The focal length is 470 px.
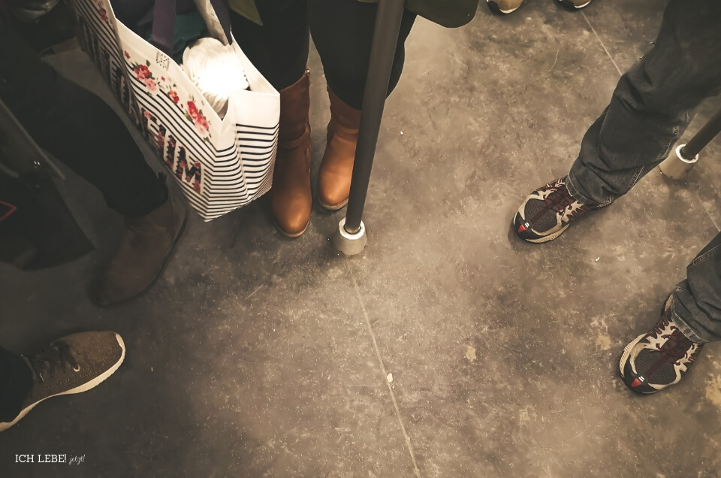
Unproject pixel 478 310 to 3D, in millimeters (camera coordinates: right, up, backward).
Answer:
(247, -151, -998)

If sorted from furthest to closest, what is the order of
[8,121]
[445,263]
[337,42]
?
[445,263] > [337,42] > [8,121]

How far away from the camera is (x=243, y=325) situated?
0.95 meters

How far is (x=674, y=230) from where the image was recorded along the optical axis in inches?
43.6

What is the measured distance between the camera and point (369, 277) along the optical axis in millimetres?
1014

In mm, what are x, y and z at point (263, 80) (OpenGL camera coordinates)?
(-128, 208, -622)

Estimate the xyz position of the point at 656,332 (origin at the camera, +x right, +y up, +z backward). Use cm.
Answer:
(59, -19, -95)

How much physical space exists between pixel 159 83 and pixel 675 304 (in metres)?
0.97

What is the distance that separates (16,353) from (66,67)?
29.3 inches

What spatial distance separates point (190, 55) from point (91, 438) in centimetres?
69

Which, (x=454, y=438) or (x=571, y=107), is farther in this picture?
(x=571, y=107)

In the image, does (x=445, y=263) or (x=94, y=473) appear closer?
(x=94, y=473)

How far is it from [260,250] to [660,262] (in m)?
0.90

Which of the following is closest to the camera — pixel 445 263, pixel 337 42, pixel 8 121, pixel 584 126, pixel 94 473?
pixel 8 121

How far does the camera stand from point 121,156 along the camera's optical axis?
0.73m

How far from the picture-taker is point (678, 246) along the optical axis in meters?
1.09

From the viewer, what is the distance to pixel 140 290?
955 millimetres

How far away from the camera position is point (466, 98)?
1263mm

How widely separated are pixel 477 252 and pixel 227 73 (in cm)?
67

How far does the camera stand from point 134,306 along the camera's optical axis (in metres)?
0.96

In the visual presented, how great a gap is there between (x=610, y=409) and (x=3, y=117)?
3.50 ft

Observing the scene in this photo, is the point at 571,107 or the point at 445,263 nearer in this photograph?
the point at 445,263

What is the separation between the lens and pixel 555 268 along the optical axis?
1.05 m
